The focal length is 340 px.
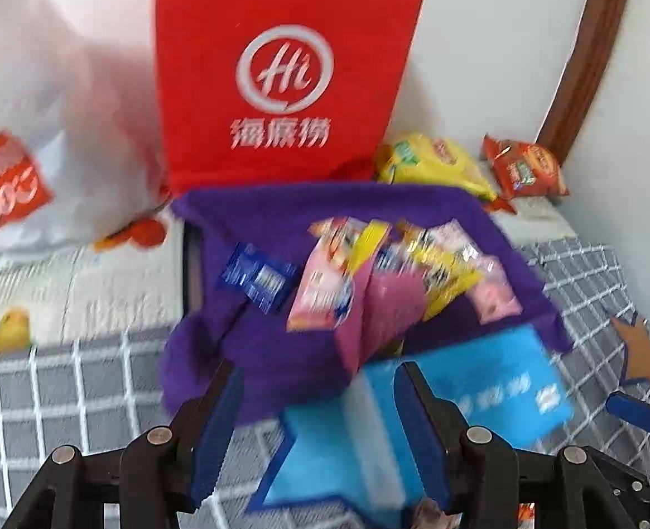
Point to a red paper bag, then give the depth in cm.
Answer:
(280, 62), 26.1 cm

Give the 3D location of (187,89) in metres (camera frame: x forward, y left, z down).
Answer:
(0.252, 0.118, -0.153)

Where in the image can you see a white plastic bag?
(6, 117)

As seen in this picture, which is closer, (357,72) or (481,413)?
(481,413)

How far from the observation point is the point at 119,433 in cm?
18.3

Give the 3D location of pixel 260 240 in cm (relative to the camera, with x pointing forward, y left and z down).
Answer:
(32.8, 6.2, -2.3)

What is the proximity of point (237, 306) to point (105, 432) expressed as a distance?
0.14m

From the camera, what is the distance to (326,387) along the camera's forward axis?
0.708 ft

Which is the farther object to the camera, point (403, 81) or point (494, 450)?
point (403, 81)

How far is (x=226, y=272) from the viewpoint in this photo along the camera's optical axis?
0.916 ft

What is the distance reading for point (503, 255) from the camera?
34.0cm

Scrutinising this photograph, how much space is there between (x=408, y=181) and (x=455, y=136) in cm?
22.0

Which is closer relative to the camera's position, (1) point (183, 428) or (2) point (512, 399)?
(1) point (183, 428)

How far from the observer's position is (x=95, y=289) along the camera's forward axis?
0.26 meters

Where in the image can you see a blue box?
(492, 397)

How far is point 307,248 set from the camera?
13.03 inches

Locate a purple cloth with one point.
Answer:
(326, 212)

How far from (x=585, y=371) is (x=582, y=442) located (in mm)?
84

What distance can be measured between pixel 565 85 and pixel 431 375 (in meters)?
0.67

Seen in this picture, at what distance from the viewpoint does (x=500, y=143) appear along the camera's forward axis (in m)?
0.51

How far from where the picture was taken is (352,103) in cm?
30.9
